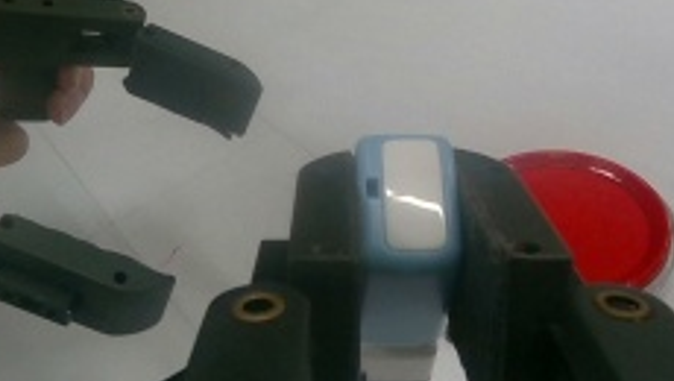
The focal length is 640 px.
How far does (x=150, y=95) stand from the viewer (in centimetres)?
19.9

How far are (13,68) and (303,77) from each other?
18.6 centimetres

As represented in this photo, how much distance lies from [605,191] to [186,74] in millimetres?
157

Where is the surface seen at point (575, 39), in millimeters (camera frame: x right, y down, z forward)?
(129, -82, 339)

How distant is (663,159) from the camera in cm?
26.3

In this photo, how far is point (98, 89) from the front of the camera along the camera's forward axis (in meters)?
0.385

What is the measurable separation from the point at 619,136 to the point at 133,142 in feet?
0.791

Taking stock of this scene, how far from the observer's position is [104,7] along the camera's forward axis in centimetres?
18.3

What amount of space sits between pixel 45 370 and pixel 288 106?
0.560 ft

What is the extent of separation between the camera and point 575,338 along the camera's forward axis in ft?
0.224

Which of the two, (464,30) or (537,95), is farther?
(464,30)

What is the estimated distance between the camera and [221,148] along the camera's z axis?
12.69 inches

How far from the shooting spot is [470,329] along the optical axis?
0.273 feet

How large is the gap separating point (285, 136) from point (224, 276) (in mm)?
90

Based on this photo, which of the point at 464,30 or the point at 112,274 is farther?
the point at 464,30

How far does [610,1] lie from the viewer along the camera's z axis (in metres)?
0.361

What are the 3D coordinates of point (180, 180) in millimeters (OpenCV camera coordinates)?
(-75, -5, 308)

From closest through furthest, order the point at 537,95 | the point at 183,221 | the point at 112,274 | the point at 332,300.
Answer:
1. the point at 332,300
2. the point at 112,274
3. the point at 183,221
4. the point at 537,95

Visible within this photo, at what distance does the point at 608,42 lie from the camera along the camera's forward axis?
0.331 m

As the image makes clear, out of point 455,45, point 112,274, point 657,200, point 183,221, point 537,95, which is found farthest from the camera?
point 455,45

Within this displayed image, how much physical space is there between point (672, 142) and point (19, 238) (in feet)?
0.826

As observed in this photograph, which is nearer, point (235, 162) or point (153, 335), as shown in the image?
point (153, 335)

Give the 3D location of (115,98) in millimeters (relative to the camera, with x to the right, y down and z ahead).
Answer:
(-130, -55, 374)
